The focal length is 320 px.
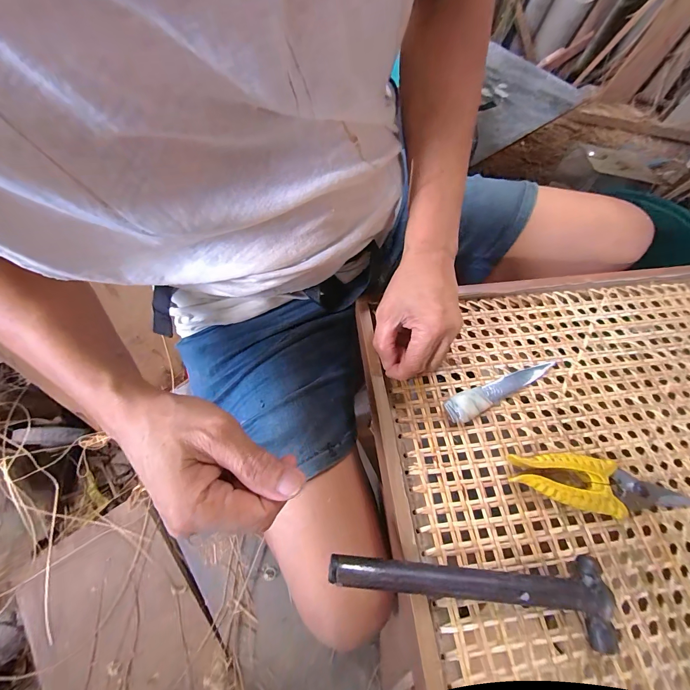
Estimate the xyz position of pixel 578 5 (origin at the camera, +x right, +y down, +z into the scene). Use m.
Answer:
(1.186, -1.723, 1.621)

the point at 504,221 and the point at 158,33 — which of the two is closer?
the point at 158,33

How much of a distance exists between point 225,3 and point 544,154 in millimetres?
1991

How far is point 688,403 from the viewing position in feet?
1.12

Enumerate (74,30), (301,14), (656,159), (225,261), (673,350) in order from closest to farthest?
(74,30) → (301,14) → (225,261) → (673,350) → (656,159)

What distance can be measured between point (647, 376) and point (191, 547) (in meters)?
0.81

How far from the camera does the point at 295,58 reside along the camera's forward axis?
179 millimetres

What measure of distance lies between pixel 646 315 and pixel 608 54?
7.296 ft

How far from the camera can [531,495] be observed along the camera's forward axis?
29.5 cm

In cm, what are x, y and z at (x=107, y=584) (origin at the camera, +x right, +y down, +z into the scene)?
(-45.7, 45.9, 61.3)

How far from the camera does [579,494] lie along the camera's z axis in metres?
0.28

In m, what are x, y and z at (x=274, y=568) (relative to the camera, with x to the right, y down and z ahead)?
(-0.140, 0.446, 0.636)

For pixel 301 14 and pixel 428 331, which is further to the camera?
pixel 428 331

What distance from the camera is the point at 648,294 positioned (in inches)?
15.95

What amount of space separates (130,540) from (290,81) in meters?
0.82

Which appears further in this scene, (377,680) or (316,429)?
(377,680)

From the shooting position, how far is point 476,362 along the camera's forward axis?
35.3 centimetres

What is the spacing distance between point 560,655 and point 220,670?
61.7 centimetres

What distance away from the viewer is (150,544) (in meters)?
0.64

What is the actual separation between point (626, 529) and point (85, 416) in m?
0.94

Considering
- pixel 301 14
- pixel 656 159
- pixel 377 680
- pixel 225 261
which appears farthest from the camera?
pixel 656 159

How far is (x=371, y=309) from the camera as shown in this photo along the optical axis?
14.76 inches

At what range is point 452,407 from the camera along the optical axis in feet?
1.04
